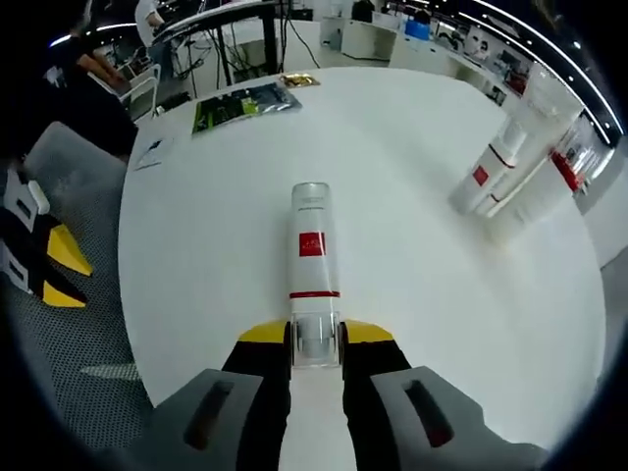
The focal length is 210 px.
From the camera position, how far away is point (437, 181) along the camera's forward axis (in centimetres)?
20.4

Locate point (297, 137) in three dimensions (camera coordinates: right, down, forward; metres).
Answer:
(-0.021, -0.108, 0.220)

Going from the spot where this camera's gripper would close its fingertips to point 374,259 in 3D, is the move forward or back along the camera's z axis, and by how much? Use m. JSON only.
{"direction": "forward", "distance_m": 0.029}

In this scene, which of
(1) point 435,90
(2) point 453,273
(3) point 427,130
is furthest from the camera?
(1) point 435,90

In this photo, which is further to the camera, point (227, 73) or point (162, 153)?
point (227, 73)

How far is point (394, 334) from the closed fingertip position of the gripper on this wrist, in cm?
5.0

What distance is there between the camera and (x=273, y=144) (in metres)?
0.213

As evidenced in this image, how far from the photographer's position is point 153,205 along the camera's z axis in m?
0.170

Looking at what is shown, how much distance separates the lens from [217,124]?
231 mm

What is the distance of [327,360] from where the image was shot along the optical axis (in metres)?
0.093

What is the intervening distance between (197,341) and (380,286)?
0.144 meters

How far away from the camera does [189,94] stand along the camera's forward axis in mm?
1162

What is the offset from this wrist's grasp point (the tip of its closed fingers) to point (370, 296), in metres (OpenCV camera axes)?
(0.029, -0.008, 0.015)

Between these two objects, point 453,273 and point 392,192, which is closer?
point 453,273

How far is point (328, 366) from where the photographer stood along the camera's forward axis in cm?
9.2

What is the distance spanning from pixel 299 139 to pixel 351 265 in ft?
0.497

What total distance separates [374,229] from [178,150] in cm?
25.3

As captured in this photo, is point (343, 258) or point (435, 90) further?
point (435, 90)

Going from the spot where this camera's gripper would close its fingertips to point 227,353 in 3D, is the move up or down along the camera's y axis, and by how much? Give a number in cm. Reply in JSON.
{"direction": "down", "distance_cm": 3.0}

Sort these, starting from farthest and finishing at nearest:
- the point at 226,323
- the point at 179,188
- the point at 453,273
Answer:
the point at 179,188 → the point at 453,273 → the point at 226,323

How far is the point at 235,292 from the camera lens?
0.455ft

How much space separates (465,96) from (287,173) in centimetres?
64.5

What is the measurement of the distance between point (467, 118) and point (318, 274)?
480 millimetres

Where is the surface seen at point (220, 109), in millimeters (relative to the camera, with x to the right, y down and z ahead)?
(-146, -187, 252)

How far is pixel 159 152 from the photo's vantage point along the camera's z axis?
0.687 ft

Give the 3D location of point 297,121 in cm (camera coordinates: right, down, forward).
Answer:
(-2.3, -14.1, 23.8)

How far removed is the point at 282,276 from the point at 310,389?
0.085 metres
